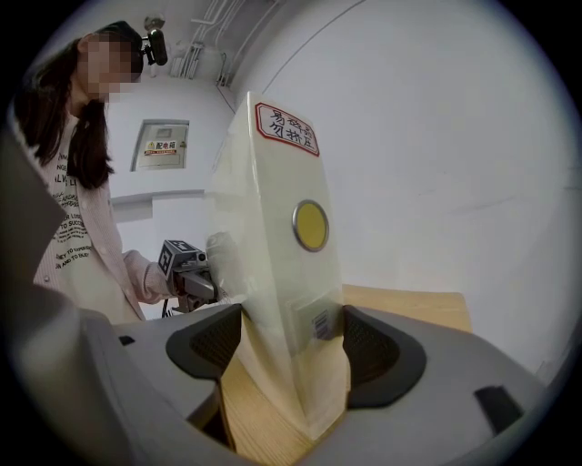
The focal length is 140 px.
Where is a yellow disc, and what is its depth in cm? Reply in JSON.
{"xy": [312, 225], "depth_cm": 9.2}
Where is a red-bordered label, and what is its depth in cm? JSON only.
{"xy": [286, 127], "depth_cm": 8.6}
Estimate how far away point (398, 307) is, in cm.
31.9
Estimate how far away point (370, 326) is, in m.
0.067
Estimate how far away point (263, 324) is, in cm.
9.1
